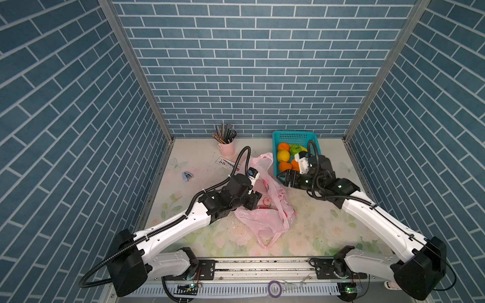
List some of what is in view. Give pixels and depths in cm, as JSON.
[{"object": "pink pencil cup", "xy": [224, 148], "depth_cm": 106.4}, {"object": "small blue clip", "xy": [186, 176], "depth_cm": 101.8}]
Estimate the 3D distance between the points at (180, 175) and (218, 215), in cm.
59.4
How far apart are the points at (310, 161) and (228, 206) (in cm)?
29.0
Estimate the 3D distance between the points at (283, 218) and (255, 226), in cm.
12.4
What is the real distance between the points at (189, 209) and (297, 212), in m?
0.584
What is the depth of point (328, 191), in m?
0.563
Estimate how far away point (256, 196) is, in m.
0.670
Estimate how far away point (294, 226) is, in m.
0.865
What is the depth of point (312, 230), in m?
0.859
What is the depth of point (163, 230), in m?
0.444
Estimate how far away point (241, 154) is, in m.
0.583
